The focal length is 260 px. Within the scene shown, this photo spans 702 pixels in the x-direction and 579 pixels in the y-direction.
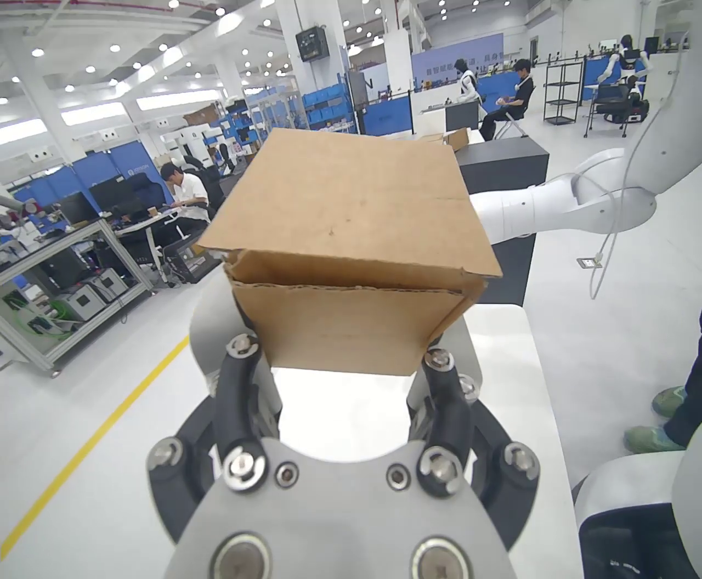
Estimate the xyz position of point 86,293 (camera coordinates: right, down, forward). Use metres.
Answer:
(-2.379, 0.009, 2.302)

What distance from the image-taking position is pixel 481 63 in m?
5.678

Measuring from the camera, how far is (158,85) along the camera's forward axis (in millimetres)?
5927

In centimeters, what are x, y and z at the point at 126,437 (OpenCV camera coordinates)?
(-123.0, 82.4, 140.7)

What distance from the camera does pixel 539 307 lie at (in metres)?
1.495

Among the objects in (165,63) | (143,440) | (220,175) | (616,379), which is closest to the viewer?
(616,379)

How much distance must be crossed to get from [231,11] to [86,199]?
648.5 centimetres

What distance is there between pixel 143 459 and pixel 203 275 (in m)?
2.045

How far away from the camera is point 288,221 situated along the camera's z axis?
8.2 cm

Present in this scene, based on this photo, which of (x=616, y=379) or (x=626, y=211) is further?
(x=616, y=379)

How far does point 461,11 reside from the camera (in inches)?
218.75

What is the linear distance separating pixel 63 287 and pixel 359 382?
352.4cm

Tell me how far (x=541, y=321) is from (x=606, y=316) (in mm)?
333

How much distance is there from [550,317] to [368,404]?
55.64 inches

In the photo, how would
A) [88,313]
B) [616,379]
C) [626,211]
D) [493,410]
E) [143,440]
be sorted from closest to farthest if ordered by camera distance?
[626,211] < [493,410] < [616,379] < [143,440] < [88,313]

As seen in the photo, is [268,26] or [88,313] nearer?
[88,313]

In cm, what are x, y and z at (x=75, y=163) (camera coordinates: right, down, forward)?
(-553.6, -268.7, 497.8)

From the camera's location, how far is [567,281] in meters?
1.593

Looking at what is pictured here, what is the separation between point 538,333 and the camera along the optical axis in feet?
4.487

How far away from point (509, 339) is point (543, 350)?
3.170 feet

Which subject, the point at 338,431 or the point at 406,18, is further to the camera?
the point at 406,18

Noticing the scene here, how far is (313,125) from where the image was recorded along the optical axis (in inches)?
267.88

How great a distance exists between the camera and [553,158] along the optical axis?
3.312 meters
